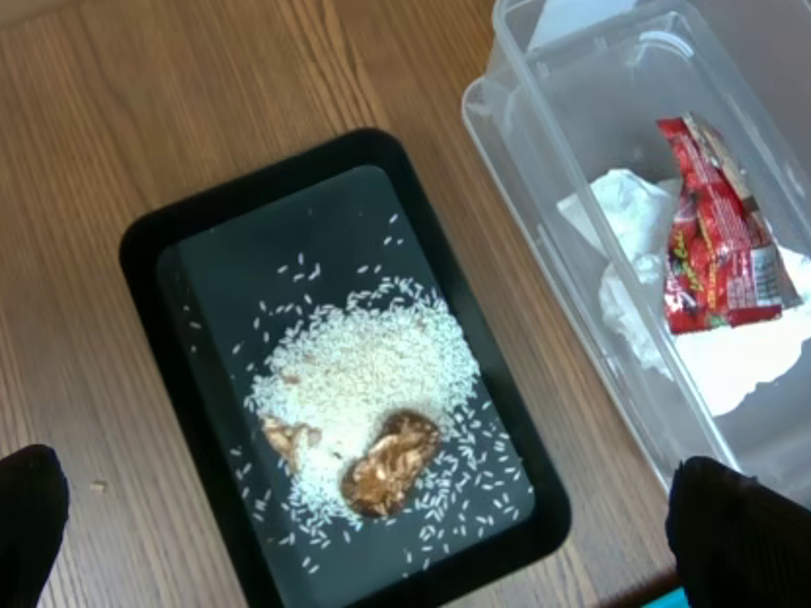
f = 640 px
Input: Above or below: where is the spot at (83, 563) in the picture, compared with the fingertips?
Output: below
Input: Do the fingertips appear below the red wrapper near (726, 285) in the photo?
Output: yes
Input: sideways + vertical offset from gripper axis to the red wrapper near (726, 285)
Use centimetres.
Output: 20.1cm right, 9.8cm down
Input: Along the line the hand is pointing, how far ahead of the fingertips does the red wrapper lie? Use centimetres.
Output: 24.3cm
